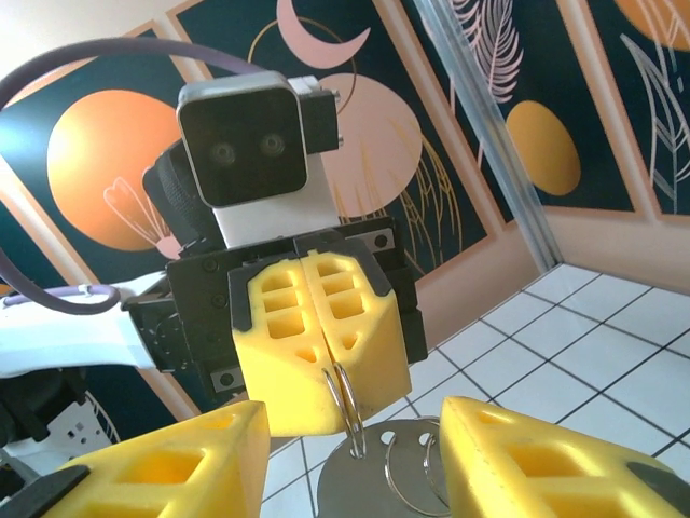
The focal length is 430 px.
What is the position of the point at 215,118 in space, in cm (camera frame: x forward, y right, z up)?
(15.0, -4.6, 5.1)

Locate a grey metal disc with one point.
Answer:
(372, 491)

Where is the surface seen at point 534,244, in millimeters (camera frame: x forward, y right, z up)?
(868, 388, 39)

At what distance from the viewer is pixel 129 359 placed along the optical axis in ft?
0.981

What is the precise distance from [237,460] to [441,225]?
799 mm

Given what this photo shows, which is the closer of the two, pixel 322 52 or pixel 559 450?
pixel 559 450

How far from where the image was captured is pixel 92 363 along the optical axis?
12.68 inches

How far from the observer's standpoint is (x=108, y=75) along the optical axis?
0.671m

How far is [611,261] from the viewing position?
731 mm

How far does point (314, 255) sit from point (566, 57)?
591 millimetres

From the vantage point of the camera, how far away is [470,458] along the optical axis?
71mm

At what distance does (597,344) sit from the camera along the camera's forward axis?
0.594 metres

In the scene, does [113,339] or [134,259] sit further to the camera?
[134,259]

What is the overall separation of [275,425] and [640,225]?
0.689 meters

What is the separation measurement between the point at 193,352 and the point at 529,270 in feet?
2.750

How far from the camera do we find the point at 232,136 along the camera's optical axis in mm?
155

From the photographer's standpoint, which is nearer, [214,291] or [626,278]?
[214,291]

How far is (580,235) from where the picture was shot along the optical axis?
0.772 meters
